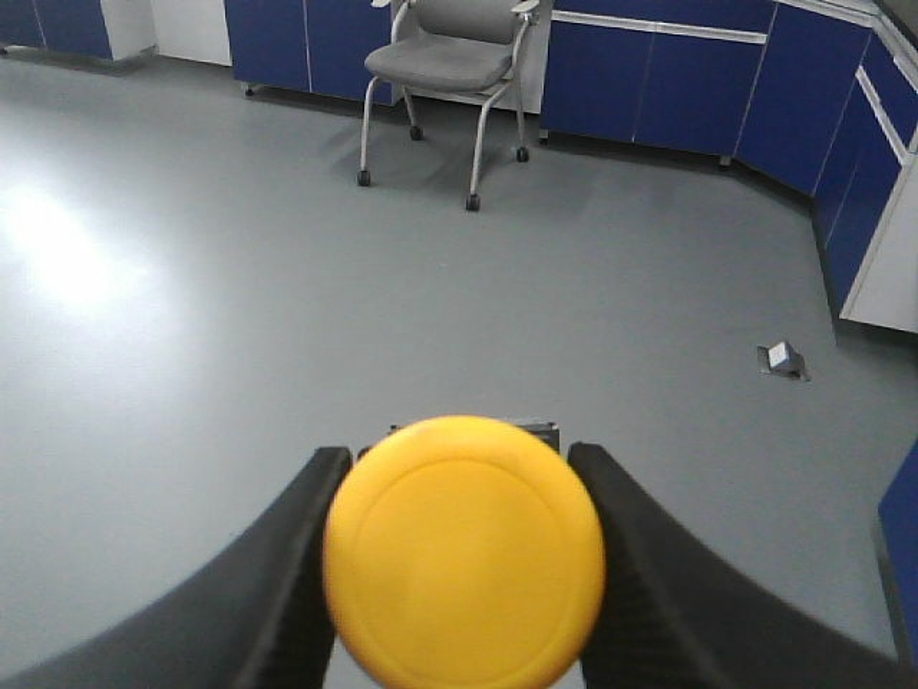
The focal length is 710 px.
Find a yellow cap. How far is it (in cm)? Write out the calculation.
Location: (464, 563)
Edge pixels: (324, 552), (603, 552)
Size in the image = 603 − 324 = 279 px
Physical size ≈ 3.6 cm
Distance = focal length × physical size / size in the image = 710 × 3.6 / 279 = 9.2 cm
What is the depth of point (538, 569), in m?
0.092
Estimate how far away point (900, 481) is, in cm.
130.6
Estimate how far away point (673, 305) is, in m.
2.085
